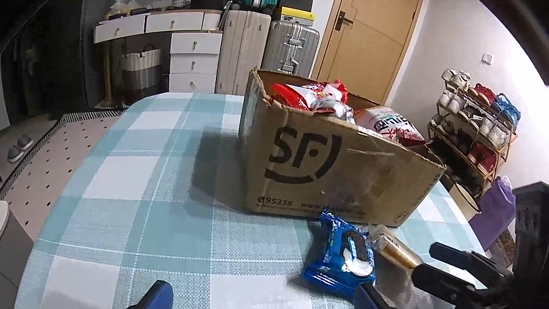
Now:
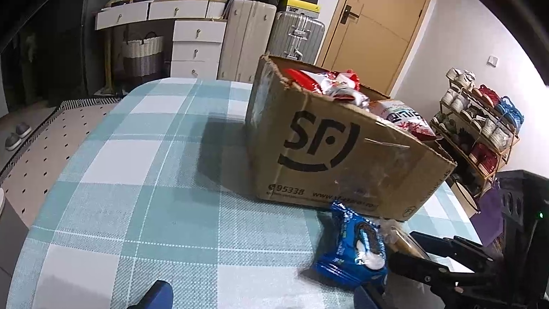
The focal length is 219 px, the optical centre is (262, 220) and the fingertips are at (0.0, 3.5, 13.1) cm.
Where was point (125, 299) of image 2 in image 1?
[125, 307]
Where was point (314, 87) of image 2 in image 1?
[299, 101]
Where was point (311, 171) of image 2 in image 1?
[298, 183]
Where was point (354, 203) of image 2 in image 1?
[343, 212]
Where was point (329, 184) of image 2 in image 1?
[316, 195]
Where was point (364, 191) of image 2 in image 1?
[352, 199]
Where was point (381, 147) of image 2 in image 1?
[365, 156]
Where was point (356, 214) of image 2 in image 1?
[345, 222]
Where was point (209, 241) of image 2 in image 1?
[203, 252]
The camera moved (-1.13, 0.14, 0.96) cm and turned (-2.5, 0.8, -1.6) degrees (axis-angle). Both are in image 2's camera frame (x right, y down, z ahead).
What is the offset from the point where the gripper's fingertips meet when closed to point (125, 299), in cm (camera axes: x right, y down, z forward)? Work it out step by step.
Match in image 1: (125, 307)
Lens distortion: too large to triangulate
Depth by eye ≈ 12.1 cm
Right of the camera ≈ -9.4 cm
Down from the camera ≈ 5.4 cm
From the fingertips = (right, down, depth) - fingertips = (-9.4, 5.4, 12.1) - (0.0, 3.5, 13.1) = (-9.4, 1.9, -1.0) cm
Between the fingers? no
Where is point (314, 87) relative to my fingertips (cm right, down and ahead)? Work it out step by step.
Match in image 1: (299, 101)
Lens distortion: too large to triangulate
Depth by eye ≈ 15.8 cm
Right of the camera ≈ 4.4 cm
Down from the camera ≈ -11.3 cm
From the fingertips = (right, down, depth) - fingertips = (4.4, -11.3, 15.8) - (0.0, 3.5, 13.1) = (4.4, -14.8, 2.7) cm
Between the fingers? no
